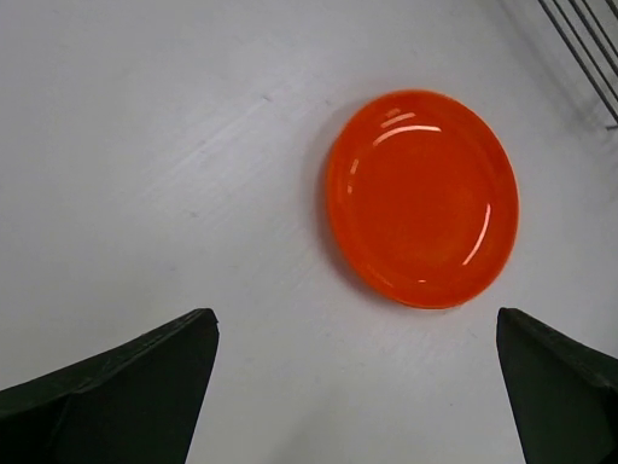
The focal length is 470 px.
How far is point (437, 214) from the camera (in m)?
0.34
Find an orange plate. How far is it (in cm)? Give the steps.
Pixel: (423, 193)
Edge pixels: (422, 91), (422, 307)
Apparent span = 307 - 91 = 216 px
True span: about 14.9 cm
Depth = focal length * true span / apparent span = 470 * 14.9 / 216 = 32.4 cm
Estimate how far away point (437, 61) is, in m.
0.35
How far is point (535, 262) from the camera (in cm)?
37.6
